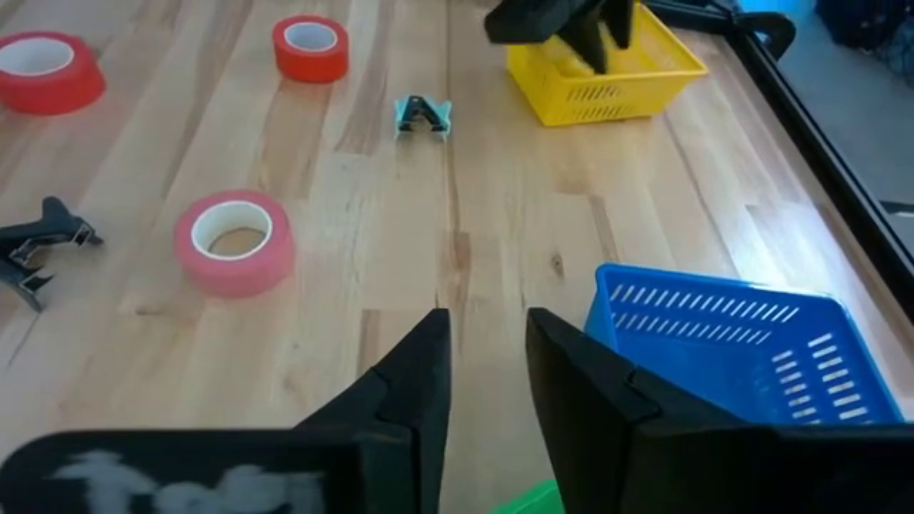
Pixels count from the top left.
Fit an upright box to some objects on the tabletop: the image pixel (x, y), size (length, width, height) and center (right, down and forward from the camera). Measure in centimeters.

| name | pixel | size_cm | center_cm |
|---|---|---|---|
| pink tape roll | [253, 273] | [5.9, 5.9, 2.5] | [-12.6, -0.6, 26.8] |

